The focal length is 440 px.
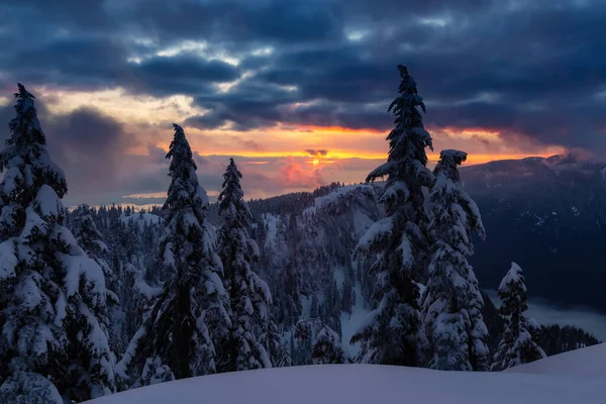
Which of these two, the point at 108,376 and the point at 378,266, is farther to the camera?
the point at 378,266

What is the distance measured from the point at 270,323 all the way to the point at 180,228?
9.99 metres

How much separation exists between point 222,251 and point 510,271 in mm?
15769

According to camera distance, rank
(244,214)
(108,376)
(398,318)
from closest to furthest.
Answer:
(108,376)
(398,318)
(244,214)

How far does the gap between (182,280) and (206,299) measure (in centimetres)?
139

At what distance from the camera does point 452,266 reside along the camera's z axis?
18.2 metres

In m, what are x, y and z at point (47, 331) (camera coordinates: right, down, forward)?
(-6.98, 3.55, 12.16)

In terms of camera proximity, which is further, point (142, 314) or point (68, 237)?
point (142, 314)

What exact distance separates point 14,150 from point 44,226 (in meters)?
2.78

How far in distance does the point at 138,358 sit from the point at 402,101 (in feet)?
48.5

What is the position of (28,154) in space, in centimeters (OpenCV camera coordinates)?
(-832, -146, 1348)

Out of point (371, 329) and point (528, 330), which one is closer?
point (371, 329)

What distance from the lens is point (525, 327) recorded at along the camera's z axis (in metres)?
24.5

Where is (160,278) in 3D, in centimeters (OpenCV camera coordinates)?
(-609, 325, 1892)

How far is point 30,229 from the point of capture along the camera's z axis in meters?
12.6

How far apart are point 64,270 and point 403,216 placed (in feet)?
37.6

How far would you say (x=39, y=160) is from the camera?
44.4ft

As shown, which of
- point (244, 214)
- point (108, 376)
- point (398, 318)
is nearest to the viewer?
point (108, 376)

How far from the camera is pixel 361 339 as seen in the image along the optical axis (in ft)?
57.3

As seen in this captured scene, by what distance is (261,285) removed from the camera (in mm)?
21609

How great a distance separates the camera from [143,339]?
18.0 meters

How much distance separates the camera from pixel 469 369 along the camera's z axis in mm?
18422

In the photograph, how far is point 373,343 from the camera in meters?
16.6
